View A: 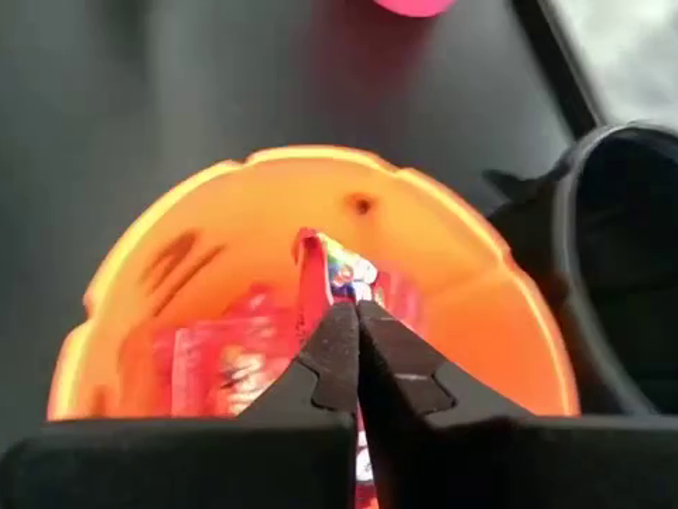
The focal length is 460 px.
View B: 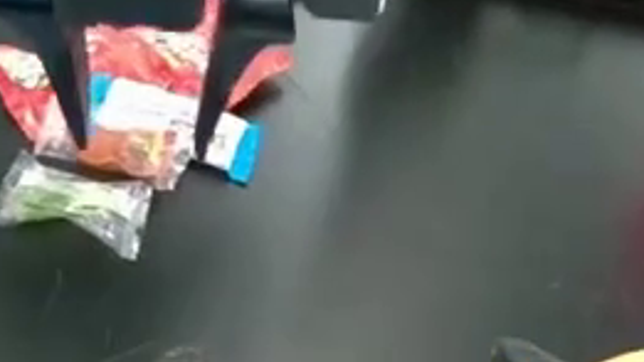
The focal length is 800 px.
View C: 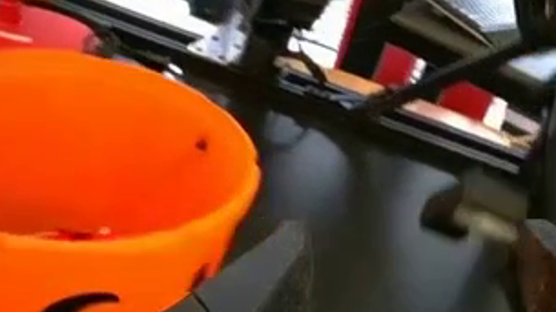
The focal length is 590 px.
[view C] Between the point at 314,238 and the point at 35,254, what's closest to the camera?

Closer: the point at 35,254

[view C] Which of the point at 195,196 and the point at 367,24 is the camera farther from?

The point at 367,24, it's more distant.

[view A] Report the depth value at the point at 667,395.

30.1 cm.

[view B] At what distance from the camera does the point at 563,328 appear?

The point at 563,328 sits about 40.1 cm away.

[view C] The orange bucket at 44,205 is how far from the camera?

Its depth is about 38.8 cm.

